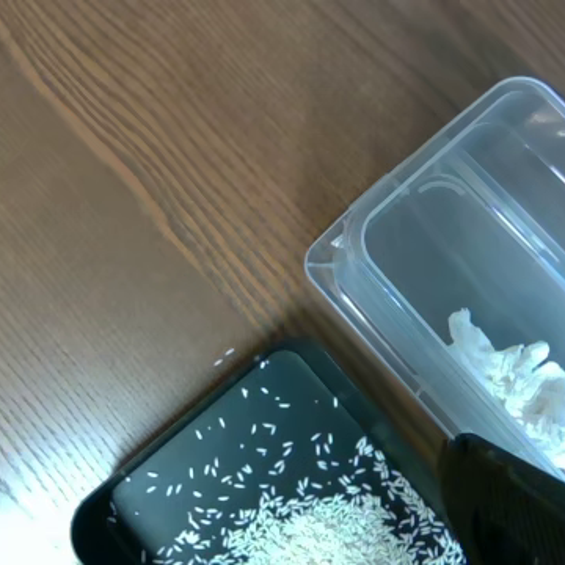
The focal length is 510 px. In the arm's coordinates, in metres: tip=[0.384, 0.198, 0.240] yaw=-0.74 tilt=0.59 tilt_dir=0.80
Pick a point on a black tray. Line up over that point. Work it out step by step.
Black tray: pixel (291, 391)
Where the gripper would land: (201, 381)
Error right in the image ≈ 0.058 m
Error up in the image ≈ -0.006 m
Image right, in the arm's axes = (cos(yaw), sin(yaw)) = (cos(-0.74), sin(-0.74)) = (0.738, -0.674)
Image up, in the arm's axes = (-sin(yaw), cos(yaw)) = (0.674, 0.738)
Move = error right × image right + error up × image up = 0.058 × (0.738, -0.674) + (-0.006) × (0.674, 0.738) = (0.039, -0.044) m
New position = tip + move = (0.384, 0.198) + (0.039, -0.044) = (0.423, 0.154) m
Length of the move = √(0.039² + (-0.044)²) = 0.059 m
Lined up to begin with (within 0.02 m)? 0.059 ≥ 0.02, so no
